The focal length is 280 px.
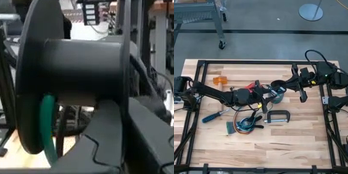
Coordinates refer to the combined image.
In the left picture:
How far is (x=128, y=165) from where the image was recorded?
9.0 centimetres

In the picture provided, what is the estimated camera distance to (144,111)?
91 mm

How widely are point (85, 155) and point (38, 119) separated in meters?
0.058

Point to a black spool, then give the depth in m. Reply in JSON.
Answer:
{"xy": [75, 68], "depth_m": 0.113}

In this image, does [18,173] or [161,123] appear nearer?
[18,173]

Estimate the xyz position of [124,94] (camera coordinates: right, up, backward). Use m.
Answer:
(0.014, -0.003, -0.103)

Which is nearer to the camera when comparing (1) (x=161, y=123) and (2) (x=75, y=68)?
(1) (x=161, y=123)

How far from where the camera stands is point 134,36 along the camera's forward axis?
40.5 centimetres

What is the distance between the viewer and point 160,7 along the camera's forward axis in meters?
1.988

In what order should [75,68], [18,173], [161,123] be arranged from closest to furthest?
[18,173] → [161,123] → [75,68]

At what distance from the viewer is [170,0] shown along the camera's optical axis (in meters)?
1.987

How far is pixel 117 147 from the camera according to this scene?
0.068 m

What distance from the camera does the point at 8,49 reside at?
0.690 meters

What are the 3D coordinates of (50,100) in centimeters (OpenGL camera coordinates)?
(-1.5, -0.6, -11.9)

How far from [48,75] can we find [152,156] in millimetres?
63

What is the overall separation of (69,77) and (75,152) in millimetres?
52

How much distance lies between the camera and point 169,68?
2685 mm

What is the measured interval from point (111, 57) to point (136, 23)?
0.320 metres
